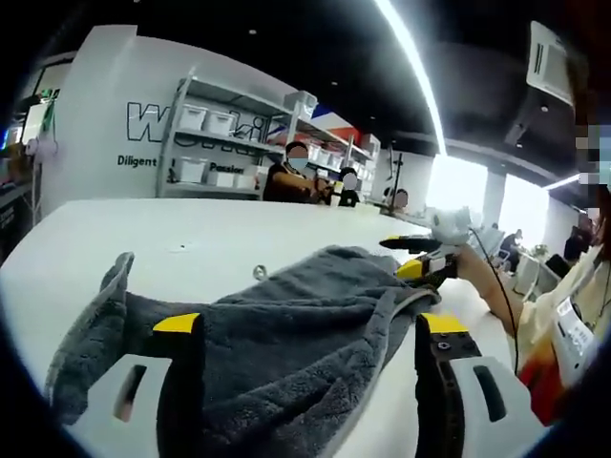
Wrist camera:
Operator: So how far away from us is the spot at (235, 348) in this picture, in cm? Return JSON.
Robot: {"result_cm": 14.7}
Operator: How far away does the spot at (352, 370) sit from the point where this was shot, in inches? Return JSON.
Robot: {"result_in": 5.0}
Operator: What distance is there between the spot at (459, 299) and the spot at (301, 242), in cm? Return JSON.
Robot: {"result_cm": 41.5}
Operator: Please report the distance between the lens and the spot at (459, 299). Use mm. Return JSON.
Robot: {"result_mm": 330}
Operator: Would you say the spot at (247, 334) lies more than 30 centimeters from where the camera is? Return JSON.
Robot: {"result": false}
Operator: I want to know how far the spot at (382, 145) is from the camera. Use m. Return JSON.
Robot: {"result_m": 5.744}
